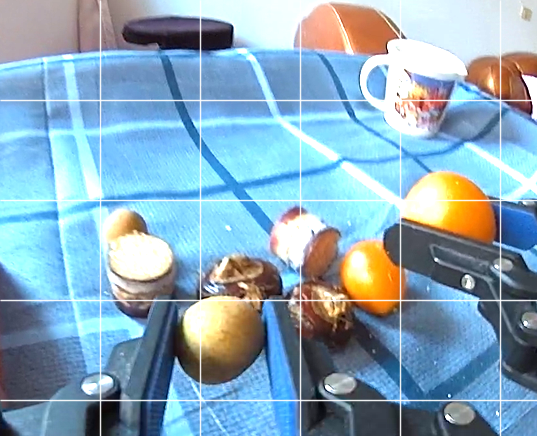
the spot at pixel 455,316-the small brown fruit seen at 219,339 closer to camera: small brown fruit seen at 219,339
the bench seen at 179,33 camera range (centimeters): 182.2
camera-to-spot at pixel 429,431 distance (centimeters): 7.0
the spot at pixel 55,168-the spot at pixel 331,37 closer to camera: spot at pixel 55,168
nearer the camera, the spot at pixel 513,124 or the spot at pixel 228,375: spot at pixel 228,375
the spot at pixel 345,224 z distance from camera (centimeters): 28.3
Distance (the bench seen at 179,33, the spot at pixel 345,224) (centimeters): 186.8
